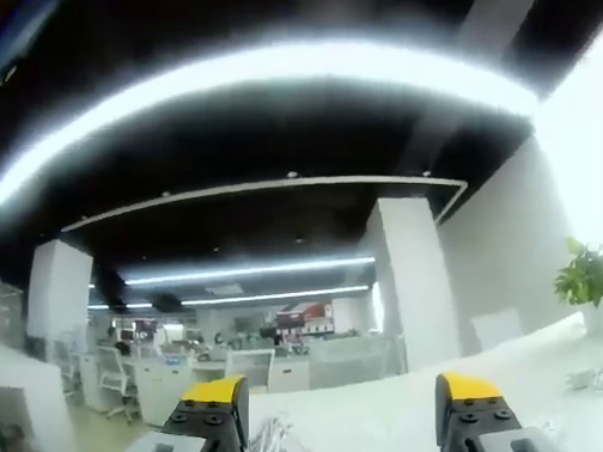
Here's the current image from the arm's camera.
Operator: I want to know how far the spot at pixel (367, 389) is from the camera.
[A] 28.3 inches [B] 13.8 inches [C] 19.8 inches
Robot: A
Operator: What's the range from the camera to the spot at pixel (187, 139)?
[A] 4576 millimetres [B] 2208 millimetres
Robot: B
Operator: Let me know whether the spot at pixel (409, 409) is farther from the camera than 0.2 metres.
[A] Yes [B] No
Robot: A
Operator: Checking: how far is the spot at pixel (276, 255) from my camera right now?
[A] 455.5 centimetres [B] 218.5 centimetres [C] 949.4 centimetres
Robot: A
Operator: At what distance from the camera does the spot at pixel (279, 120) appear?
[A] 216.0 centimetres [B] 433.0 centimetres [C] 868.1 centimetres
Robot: A
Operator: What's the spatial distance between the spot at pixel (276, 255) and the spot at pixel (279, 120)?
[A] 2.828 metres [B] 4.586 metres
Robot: A
